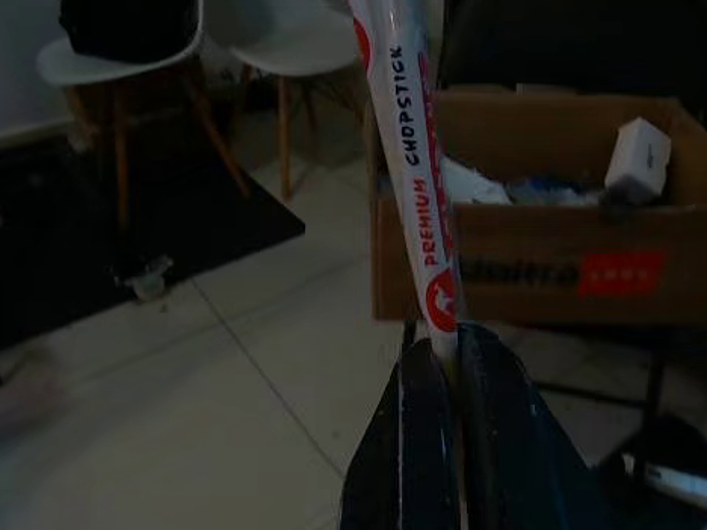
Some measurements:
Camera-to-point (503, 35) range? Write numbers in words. Eighty-nine centimetres
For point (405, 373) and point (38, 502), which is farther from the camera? Point (38, 502)
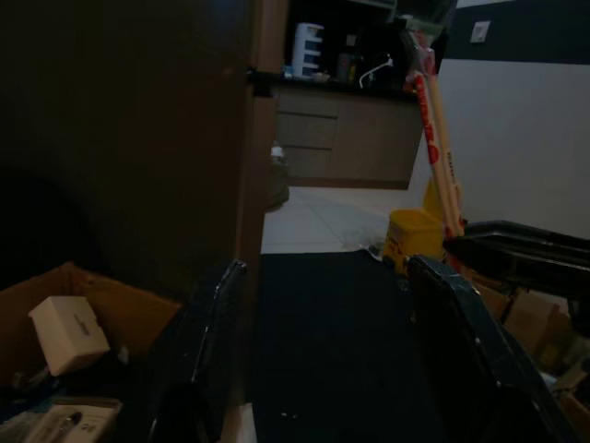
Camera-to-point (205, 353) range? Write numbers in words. Seven centimetres
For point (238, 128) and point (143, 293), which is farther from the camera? Point (238, 128)
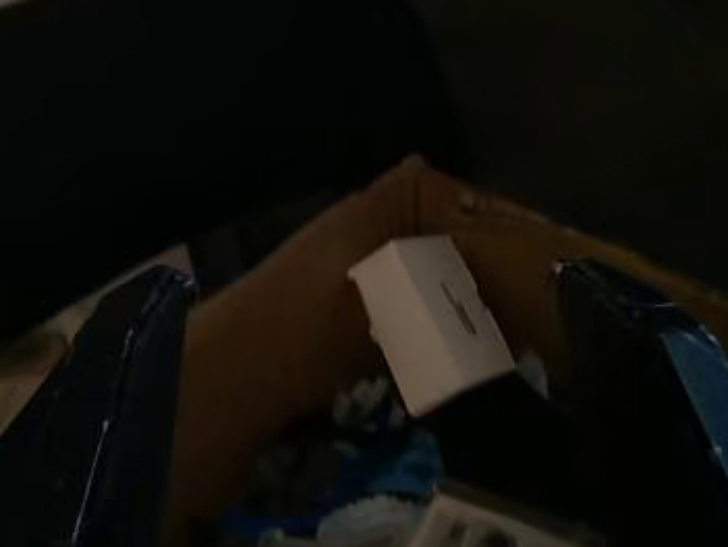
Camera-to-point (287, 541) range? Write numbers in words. Forty-seven centimetres
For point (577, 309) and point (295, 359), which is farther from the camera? Point (295, 359)
